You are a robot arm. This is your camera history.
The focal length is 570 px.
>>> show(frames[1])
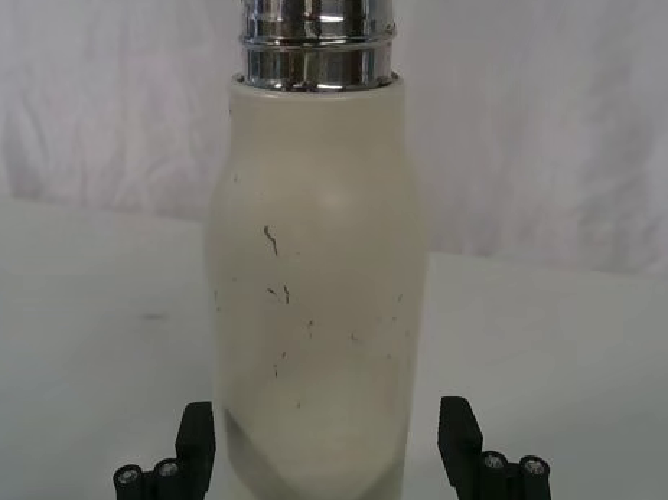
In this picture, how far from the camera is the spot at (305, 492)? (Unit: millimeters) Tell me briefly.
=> The spot at (305, 492) sits about 175 mm away.
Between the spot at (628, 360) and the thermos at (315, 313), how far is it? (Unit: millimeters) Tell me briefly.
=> About 308 mm, straight-line.
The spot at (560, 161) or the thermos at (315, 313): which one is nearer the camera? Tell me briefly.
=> The thermos at (315, 313) is closest.
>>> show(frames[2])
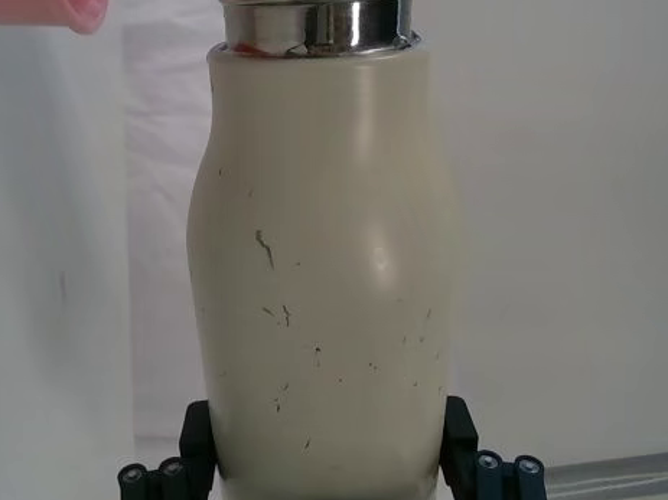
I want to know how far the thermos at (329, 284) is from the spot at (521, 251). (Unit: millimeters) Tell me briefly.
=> Roughly 690 mm.
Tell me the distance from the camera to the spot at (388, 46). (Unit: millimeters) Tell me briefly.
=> Approximately 115 mm.
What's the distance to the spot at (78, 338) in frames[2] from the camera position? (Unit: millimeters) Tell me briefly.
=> Maybe 339 mm.
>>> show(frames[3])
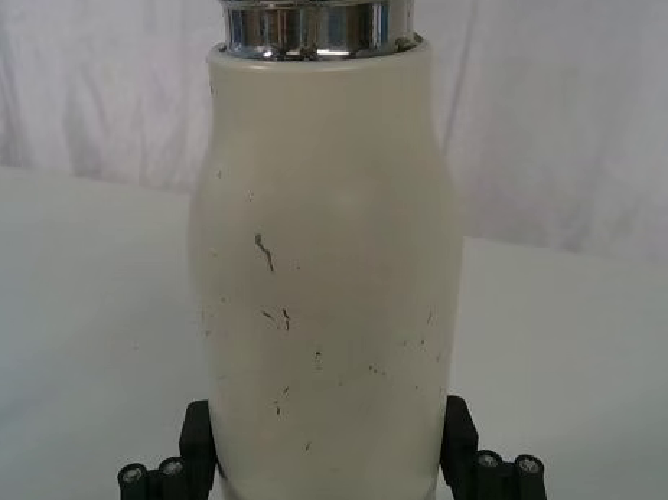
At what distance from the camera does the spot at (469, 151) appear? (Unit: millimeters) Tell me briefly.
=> Close to 505 mm.
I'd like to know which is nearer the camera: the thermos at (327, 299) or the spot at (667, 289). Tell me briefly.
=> The thermos at (327, 299) is closer.
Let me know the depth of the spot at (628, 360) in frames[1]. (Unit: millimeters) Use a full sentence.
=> The camera is 376 mm from the spot at (628, 360) in frames[1].
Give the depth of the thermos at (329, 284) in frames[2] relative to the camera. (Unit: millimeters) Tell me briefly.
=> Maybe 126 mm.
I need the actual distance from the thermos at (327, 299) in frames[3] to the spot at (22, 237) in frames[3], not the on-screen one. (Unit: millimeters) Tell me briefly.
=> About 449 mm apart.
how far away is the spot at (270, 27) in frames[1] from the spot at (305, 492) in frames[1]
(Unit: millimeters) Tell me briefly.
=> ~134 mm
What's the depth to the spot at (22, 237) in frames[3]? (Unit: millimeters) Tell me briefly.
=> Depth: 479 mm.
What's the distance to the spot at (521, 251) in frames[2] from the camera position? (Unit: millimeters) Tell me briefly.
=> I'd say 769 mm.
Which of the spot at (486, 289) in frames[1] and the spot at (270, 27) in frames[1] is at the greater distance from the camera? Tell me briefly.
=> The spot at (486, 289) in frames[1] is the farther one.
